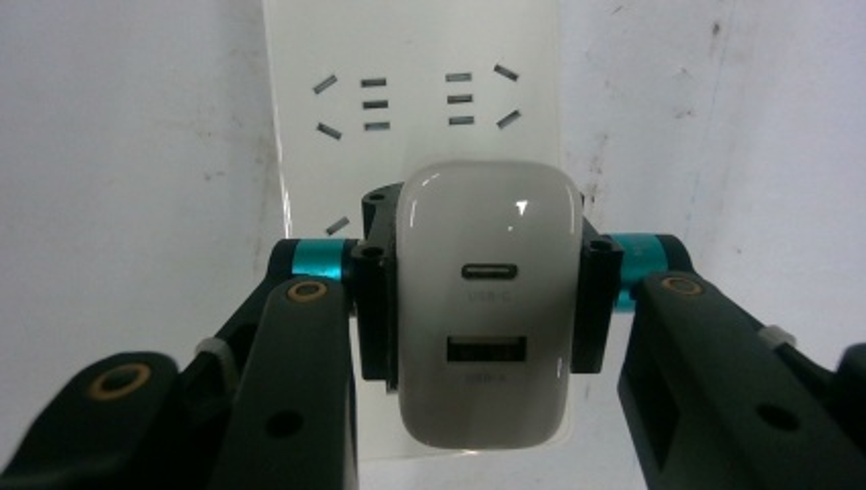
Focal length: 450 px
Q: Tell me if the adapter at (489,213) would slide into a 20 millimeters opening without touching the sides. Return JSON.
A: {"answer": false}
